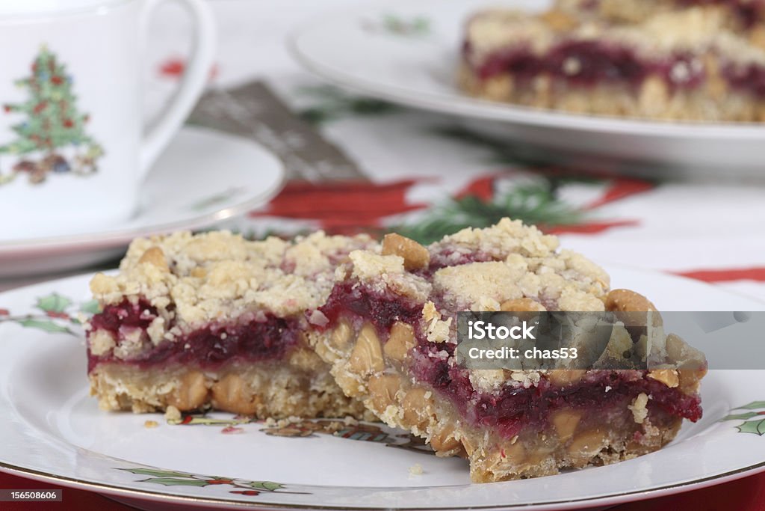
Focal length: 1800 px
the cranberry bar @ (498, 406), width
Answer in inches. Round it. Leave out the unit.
2
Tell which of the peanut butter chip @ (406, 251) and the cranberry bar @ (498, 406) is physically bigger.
cranberry bar
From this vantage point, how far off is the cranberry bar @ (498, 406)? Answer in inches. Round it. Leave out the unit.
13
